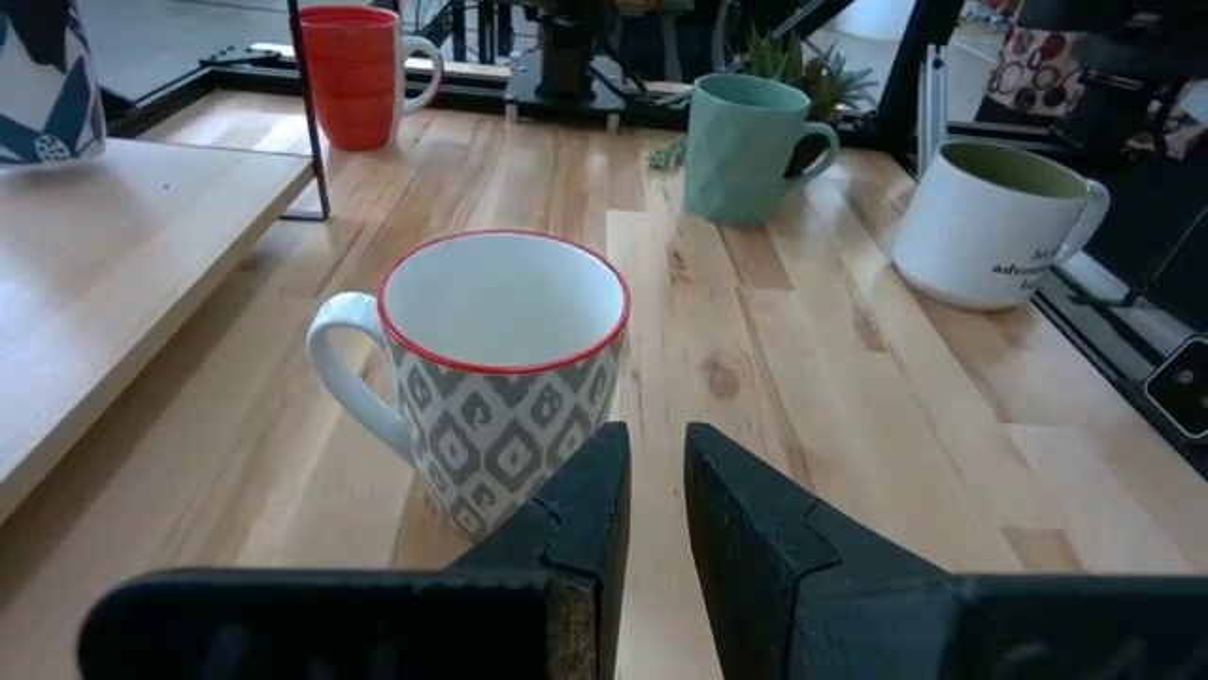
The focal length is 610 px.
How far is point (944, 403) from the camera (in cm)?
34.7
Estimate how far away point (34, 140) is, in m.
0.330
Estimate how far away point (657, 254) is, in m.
0.449
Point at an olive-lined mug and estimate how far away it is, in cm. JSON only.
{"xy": [991, 223], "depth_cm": 38.6}
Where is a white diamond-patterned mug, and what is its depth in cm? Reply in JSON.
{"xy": [503, 374], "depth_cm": 17.5}
